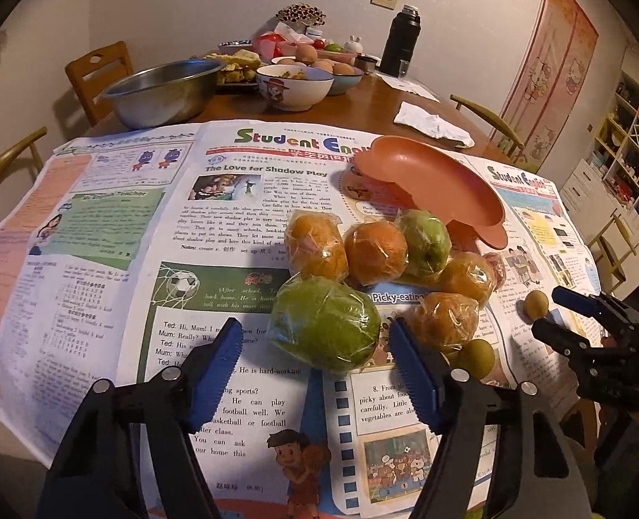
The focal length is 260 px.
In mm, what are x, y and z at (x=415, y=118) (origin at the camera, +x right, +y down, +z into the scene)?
(182, -265, 415)

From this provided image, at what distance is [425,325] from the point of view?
0.13 m

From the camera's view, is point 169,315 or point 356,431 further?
point 169,315

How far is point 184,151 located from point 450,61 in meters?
1.47

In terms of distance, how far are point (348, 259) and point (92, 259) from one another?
0.610 ft

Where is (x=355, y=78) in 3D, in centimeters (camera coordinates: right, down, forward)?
(6.8, -33.0, 38.8)

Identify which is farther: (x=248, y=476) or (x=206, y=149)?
(x=206, y=149)

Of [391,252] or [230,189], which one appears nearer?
[391,252]

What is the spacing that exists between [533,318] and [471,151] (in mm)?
337

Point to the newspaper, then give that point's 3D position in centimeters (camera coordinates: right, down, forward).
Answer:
[103, 243], at (-16.7, -1.3, 15.0)

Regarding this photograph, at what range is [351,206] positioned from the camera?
8.36 inches

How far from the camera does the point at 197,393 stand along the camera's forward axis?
0.07 meters

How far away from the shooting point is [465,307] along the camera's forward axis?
131mm

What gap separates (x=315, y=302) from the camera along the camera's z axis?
0.375 feet

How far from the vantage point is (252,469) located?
0.09 metres

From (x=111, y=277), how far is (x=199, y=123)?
221 mm

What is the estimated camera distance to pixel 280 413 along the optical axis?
113 millimetres

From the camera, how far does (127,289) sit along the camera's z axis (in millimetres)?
135

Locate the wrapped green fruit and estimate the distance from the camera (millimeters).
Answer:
(325,322), 110 millimeters
